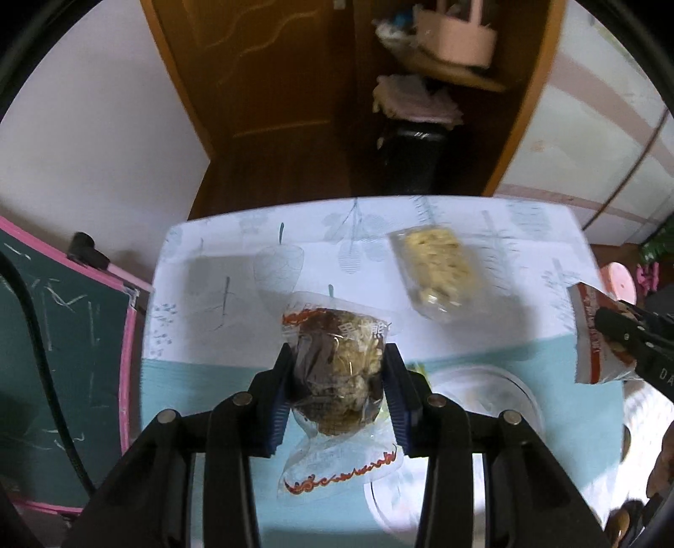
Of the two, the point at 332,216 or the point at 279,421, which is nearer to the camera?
the point at 279,421

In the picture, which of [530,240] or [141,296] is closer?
[530,240]

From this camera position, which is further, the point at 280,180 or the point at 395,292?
the point at 280,180

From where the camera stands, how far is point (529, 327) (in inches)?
9.13

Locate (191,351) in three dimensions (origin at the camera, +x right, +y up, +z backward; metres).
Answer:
(-0.158, -0.073, -0.249)

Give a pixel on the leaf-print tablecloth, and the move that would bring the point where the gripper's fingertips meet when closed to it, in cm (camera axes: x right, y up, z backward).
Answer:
(211, 304), offset (-14.0, 1.4, -14.0)

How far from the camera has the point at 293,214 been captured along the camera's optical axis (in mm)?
312

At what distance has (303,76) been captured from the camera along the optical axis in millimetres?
879

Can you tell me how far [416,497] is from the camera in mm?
176

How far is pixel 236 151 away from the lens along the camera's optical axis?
124.5 centimetres

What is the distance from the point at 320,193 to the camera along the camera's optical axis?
1.183 m

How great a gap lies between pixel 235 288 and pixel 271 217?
0.101 meters

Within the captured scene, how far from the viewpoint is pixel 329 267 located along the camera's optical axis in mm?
278

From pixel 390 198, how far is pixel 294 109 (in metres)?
1.093

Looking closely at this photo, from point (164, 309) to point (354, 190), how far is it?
1.069 m

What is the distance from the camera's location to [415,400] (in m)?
0.073

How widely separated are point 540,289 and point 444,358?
0.164 meters

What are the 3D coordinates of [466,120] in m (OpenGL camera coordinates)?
(0.462, 0.581, -0.691)
